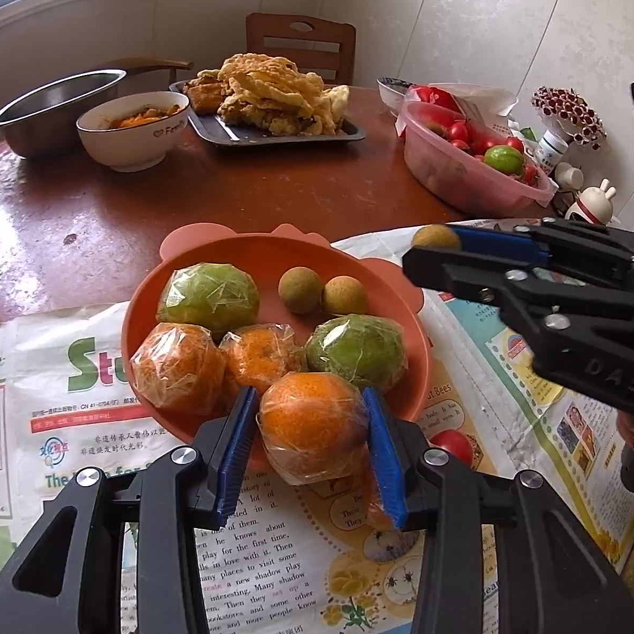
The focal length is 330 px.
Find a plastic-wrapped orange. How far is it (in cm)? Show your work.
Pixel: (313, 417)
Opposite edges: (261, 435), (367, 416)
Size in the image = sqrt((367 - 261)^2 + (435 - 416)^2) = 108 px
Actual size ≈ 3.5 cm
Depth = focal length * actual size / size in the image = 330 * 3.5 / 108 = 10.7 cm
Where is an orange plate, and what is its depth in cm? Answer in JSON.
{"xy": [265, 256], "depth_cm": 19.8}
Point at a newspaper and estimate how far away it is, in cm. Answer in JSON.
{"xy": [32, 405], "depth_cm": 12.6}
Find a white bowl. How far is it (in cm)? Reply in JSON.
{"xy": [135, 148], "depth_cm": 22.9}
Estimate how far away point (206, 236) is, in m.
0.187
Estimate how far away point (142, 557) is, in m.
0.044
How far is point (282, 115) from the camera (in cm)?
32.7
